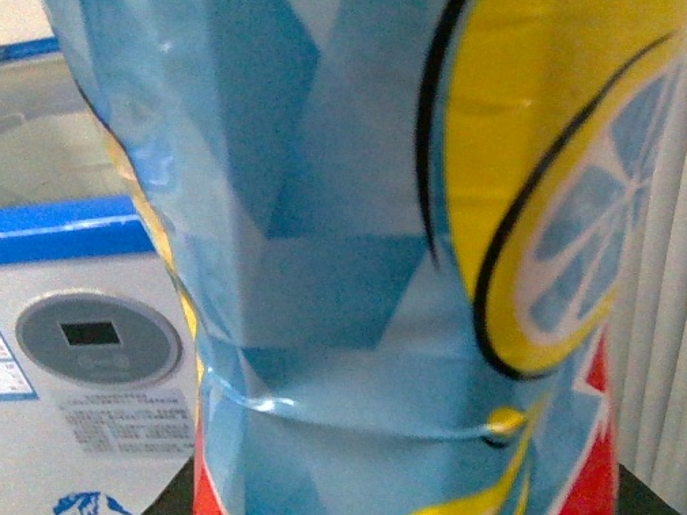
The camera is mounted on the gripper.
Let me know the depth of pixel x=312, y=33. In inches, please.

Around 1.9 in.

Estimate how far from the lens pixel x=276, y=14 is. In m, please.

Around 0.049 m.

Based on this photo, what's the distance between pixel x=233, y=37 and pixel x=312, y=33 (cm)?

Around 0.7 cm.

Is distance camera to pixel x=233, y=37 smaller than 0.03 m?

No.

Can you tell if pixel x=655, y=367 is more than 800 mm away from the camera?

No.

